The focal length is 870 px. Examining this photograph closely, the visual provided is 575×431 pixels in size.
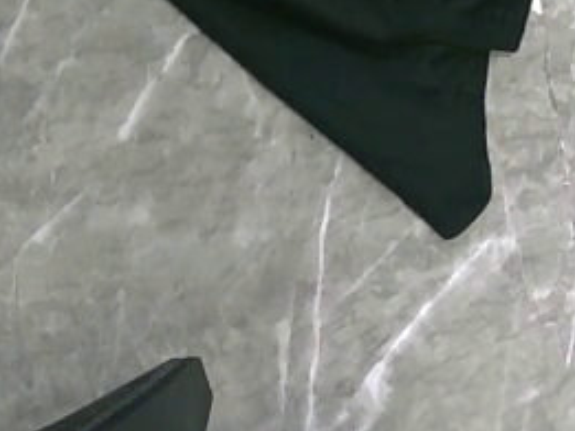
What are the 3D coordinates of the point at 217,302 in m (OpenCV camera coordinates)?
(-0.024, 0.031, 0.314)

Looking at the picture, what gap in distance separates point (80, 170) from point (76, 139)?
0.033 feet

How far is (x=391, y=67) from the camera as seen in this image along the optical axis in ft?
1.107

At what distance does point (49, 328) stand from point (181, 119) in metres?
0.084

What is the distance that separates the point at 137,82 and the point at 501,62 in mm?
158

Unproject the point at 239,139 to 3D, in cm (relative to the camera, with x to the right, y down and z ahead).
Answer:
(-1.6, -2.7, 32.3)

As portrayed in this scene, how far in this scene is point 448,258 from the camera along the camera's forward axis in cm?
35.4

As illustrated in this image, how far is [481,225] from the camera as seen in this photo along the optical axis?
1.188ft

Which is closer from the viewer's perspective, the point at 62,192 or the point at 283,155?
the point at 62,192

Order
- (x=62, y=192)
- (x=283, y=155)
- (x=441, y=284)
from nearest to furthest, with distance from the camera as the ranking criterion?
(x=62, y=192) → (x=283, y=155) → (x=441, y=284)

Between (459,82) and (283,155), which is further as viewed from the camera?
(459,82)

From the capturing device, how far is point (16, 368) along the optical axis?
286mm

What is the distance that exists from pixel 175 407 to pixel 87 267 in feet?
0.557

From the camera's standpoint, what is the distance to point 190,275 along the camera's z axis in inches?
12.26

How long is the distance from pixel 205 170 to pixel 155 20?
5.4cm

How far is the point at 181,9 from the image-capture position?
1.034ft

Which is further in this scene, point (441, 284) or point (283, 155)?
point (441, 284)

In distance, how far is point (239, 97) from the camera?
1.064 ft

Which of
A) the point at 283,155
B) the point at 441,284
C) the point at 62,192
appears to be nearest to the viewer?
the point at 62,192

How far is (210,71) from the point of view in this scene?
32.1 cm

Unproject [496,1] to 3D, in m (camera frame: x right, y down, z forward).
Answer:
(0.086, -0.088, 0.351)

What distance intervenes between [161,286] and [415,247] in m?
0.103

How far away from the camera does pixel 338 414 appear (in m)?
0.328
